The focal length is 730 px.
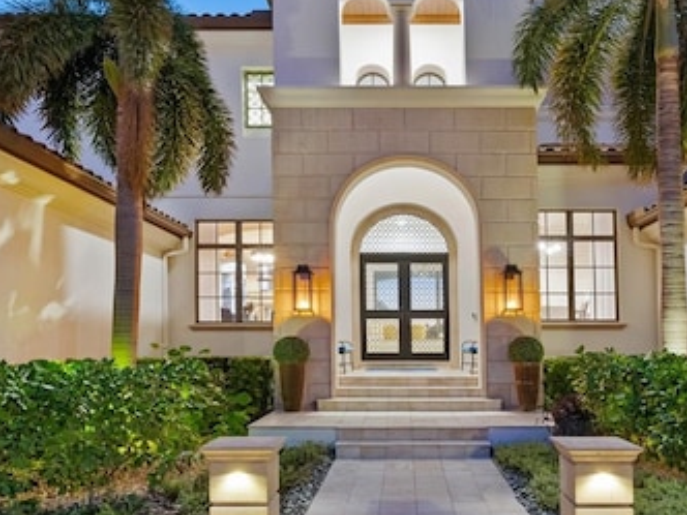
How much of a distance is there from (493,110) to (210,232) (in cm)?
785

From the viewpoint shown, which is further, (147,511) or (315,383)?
(315,383)

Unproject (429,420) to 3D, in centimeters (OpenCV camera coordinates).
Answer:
(126, 236, 1051)

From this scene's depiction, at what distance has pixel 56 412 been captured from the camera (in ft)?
22.3

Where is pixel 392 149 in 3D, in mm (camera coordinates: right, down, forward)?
(836, -1808, 12094)

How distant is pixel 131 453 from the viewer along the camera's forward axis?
292 inches

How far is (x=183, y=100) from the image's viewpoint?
10341 mm

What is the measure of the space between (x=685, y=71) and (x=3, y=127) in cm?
921

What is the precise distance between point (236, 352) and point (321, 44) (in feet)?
23.8

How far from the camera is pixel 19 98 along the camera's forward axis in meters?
9.56

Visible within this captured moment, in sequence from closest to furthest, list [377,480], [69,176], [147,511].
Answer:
[147,511] → [377,480] → [69,176]

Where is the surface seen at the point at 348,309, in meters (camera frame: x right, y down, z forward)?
(0.14, 1.05, 14.88)

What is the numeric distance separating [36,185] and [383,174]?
564 centimetres

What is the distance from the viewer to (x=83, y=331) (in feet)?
42.9

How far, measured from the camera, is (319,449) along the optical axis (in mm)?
9501

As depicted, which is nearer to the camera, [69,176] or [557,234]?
[69,176]

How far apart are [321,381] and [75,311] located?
14.3 ft

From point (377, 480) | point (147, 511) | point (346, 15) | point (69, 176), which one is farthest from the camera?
point (346, 15)

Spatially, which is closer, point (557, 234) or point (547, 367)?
point (547, 367)

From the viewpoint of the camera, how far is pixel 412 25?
13778 millimetres

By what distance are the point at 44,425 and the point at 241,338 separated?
31.7ft

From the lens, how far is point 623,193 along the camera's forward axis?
589 inches

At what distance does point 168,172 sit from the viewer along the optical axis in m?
10.4
